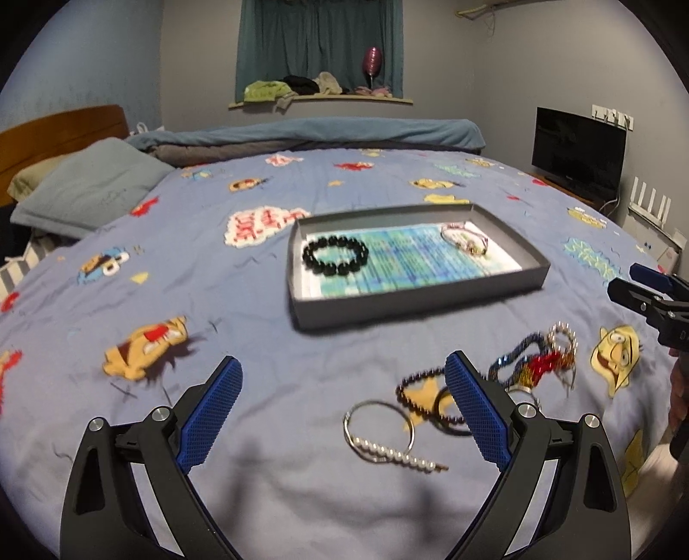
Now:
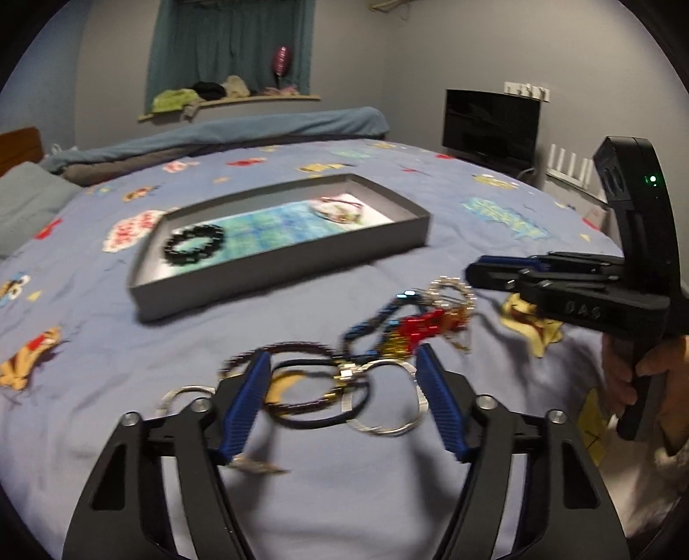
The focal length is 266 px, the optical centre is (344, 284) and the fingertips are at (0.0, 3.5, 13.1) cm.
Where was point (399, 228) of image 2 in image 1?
[526, 274]
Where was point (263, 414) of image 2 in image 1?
[431, 424]
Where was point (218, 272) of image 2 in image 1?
[387, 298]
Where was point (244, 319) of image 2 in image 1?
[409, 342]
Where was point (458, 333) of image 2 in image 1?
[565, 371]
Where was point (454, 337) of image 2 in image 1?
[562, 375]
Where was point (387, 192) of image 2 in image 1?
[509, 230]
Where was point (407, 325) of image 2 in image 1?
[534, 362]
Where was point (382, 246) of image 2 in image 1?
[511, 287]
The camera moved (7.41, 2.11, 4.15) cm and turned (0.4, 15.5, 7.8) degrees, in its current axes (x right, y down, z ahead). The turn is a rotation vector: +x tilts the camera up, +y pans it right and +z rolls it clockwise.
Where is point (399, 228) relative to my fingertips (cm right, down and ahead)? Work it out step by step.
Same point in image 1: (526, 274)
Lens distortion: too large to triangulate
Estimated depth ≈ 24.6 cm
Right of the camera ≈ 5.2 cm
Down from the camera ≈ -5.4 cm
From the fingertips = (right, down, depth) − fingertips = (5.2, -5.4, 24.6) − (0.0, 3.5, 13.1) = (5.2, -8.9, 11.5) cm
Would closing now pinch that exact spot? no
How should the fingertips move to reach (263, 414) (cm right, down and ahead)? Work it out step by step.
Same point in image 1: (431, 424)
Lens distortion: too large to triangulate
Estimated depth ≈ 12.9 cm
Right of the camera ≈ -4.5 cm
Down from the camera ≈ 7.1 cm
From the fingertips = (right, down, depth) − fingertips = (-4.5, 7.1, 12.9) − (0.0, 3.5, 13.1) = (-4.5, 3.6, -0.2) cm
Would closing now pinch that exact spot? no
